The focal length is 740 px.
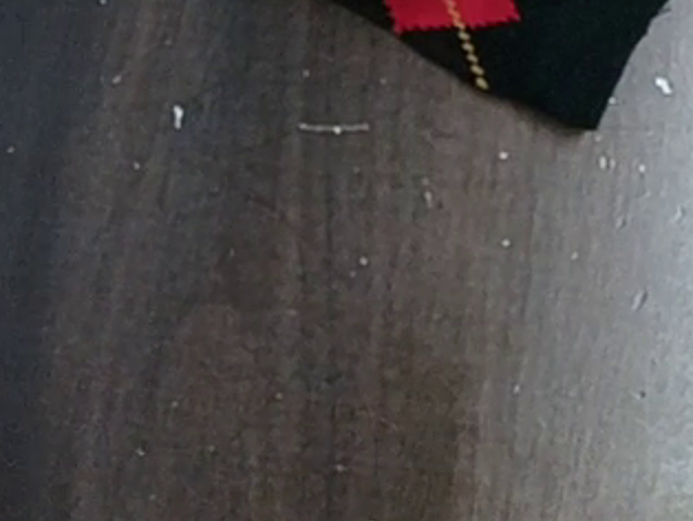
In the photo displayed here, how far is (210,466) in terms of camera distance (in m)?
0.195

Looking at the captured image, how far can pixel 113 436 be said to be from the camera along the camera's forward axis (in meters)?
0.200

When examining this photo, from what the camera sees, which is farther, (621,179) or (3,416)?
(3,416)

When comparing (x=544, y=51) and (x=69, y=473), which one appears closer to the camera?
(x=544, y=51)

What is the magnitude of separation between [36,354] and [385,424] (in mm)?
103

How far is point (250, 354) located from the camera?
0.195 m

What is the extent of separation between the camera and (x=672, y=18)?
0.180m

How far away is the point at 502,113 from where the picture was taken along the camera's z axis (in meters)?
0.187

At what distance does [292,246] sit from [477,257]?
0.158ft

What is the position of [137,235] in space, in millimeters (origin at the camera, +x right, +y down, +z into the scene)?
(-58, -7, 201)

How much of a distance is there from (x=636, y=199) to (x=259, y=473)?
4.83 inches

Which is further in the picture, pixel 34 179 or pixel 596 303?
pixel 34 179

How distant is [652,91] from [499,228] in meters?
0.055

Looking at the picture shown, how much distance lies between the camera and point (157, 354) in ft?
0.652

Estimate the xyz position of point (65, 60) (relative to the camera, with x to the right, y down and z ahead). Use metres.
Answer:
(-0.085, -0.058, 0.207)

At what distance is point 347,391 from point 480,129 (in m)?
0.076

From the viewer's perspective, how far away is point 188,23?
201 millimetres

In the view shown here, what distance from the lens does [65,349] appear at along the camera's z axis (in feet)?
0.667

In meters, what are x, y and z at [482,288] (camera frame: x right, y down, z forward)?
(0.034, 0.007, 0.186)

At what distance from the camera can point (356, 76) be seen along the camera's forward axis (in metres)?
0.193
